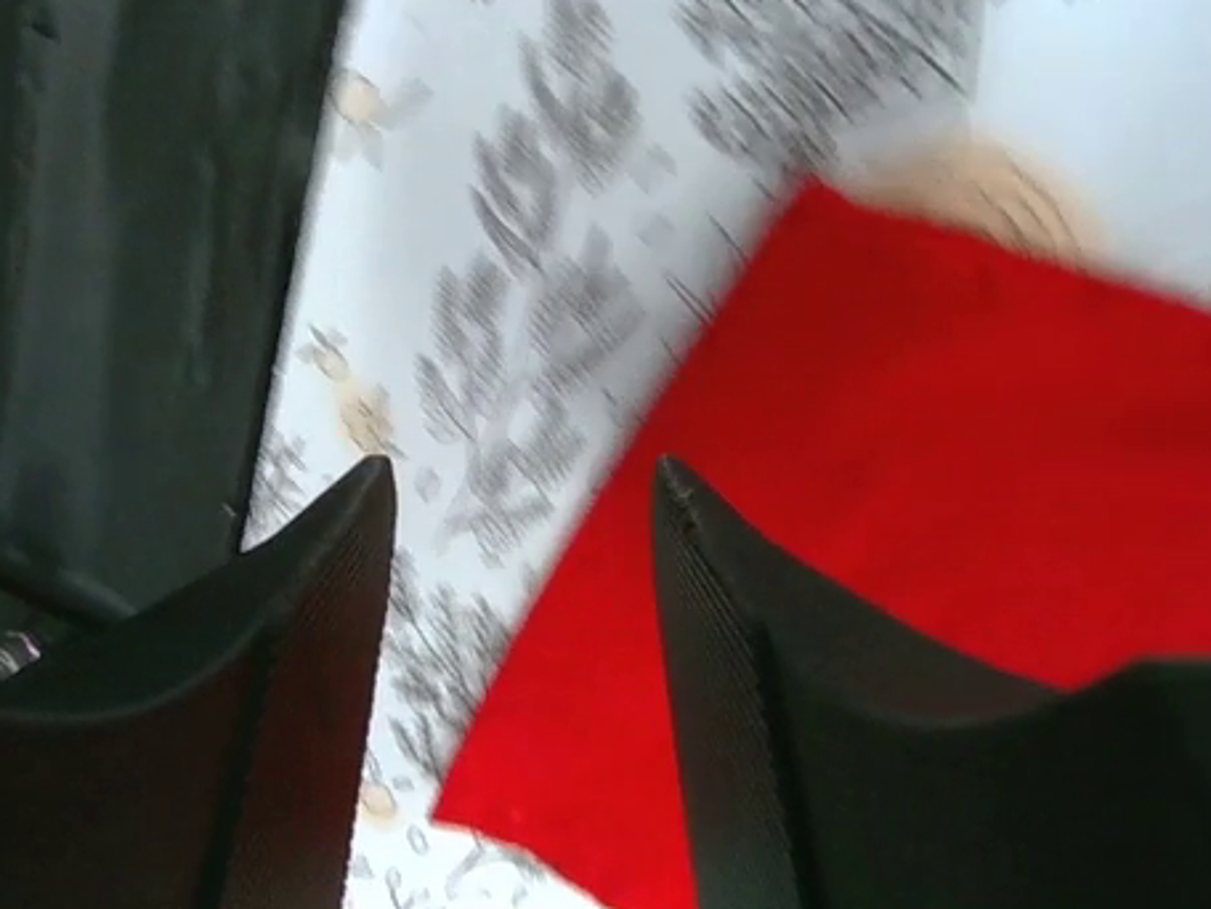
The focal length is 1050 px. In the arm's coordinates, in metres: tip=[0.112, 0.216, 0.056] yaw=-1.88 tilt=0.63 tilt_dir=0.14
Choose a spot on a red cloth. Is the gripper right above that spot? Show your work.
Red cloth: pixel (1074, 471)
Spot straight below the gripper: (594, 380)
Offset right in the image ≈ 0.079 m
Offset up in the image ≈ -0.006 m
Image right, in the arm's axes = (cos(yaw), sin(yaw)) = (cos(-1.88), sin(-1.88)) = (-0.304, -0.953)
Image up, in the arm's axes = (-sin(yaw), cos(yaw)) = (0.953, -0.304)
Move = offset right × image right + offset up × image up = 0.079 × (-0.304, -0.953) + (-0.006) × (0.953, -0.304) = (-0.030, -0.073) m
New position = tip + move = (0.112, 0.216) + (-0.030, -0.073) = (0.082, 0.143) m
Length of the move = √((-0.030)² + (-0.073)²) = 0.079 m
Lined up (within 0.02 m)? 0.079 ≥ 0.02, so no
